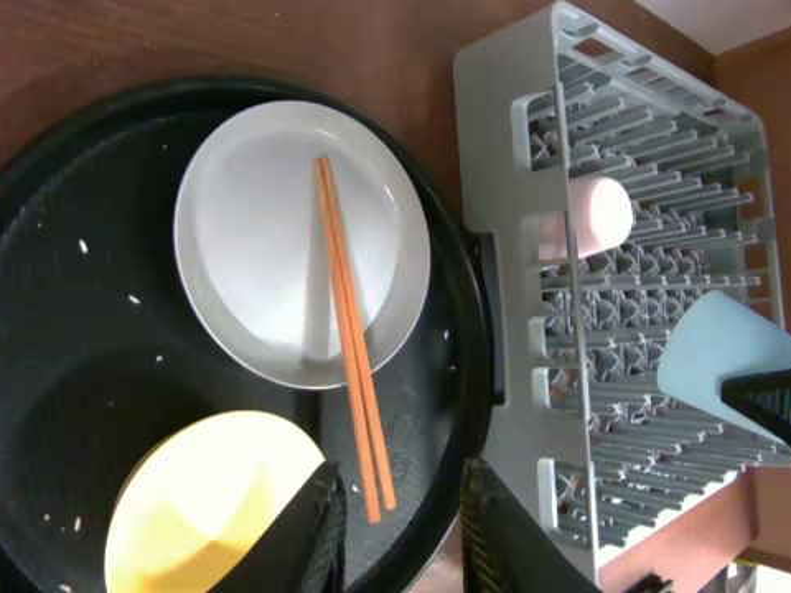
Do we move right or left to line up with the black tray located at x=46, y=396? left
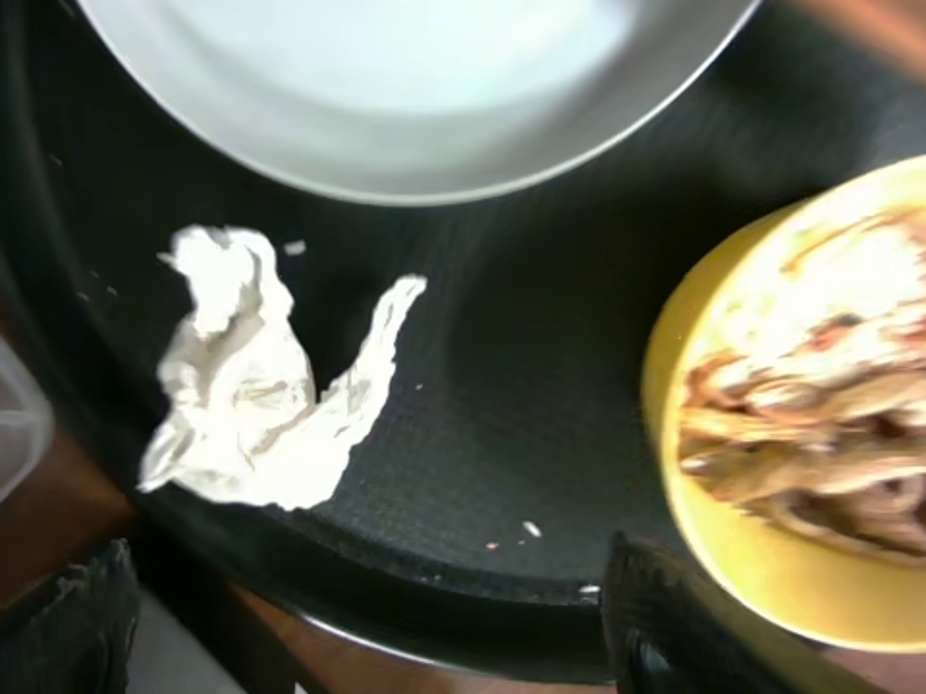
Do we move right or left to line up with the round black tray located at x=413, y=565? right
